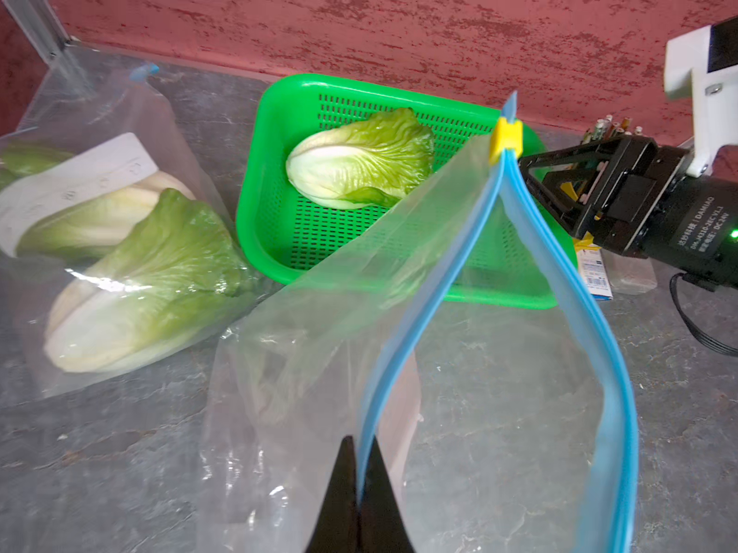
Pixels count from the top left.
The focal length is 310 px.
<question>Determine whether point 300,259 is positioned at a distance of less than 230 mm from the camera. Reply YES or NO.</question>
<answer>NO</answer>
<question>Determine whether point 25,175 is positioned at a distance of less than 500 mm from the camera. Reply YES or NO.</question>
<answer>YES</answer>
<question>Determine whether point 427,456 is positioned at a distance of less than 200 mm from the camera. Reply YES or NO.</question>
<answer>NO</answer>
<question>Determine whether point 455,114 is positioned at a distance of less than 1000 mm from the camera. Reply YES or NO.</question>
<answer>YES</answer>
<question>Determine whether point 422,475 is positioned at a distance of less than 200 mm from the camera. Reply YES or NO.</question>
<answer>NO</answer>
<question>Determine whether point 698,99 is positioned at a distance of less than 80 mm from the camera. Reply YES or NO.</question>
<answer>NO</answer>
